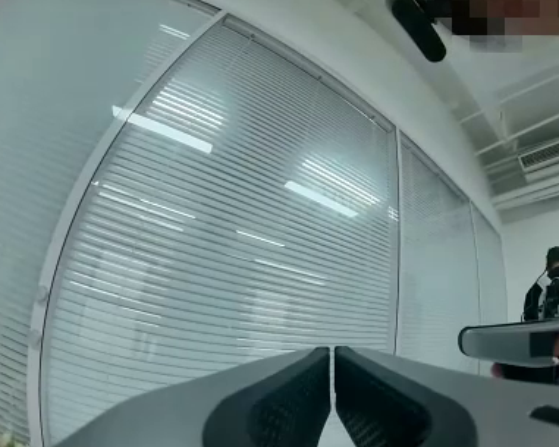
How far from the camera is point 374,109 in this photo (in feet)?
3.547

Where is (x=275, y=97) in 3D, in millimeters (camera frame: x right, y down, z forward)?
(-33, -495, 832)

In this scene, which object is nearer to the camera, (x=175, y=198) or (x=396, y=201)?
(x=175, y=198)

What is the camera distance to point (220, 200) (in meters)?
0.637

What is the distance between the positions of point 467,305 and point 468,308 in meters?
0.037

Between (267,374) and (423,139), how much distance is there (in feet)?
5.638

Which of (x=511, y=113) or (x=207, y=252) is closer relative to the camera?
(x=207, y=252)

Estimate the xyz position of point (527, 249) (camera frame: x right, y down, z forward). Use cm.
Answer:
(283.3, 24.9, 155.9)

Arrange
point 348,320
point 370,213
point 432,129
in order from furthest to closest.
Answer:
point 432,129, point 370,213, point 348,320

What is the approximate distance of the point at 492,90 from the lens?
4.722ft

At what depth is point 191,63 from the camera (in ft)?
2.323

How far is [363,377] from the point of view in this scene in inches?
2.87

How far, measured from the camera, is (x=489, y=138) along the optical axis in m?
1.861

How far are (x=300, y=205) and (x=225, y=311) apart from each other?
1.314 ft

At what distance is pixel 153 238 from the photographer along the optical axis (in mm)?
536

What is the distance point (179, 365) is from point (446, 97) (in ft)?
9.644

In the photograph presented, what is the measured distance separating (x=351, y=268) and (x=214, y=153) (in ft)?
1.949

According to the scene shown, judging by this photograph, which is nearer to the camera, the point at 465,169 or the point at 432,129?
the point at 432,129

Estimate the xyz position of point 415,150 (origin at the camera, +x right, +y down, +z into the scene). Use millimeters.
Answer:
(872, -509, 1251)

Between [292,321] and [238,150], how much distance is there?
552mm

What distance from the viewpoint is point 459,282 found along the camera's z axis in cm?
108.4

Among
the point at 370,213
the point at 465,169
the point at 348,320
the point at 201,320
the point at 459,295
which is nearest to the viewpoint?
the point at 201,320

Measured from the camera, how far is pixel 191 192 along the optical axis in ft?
1.989
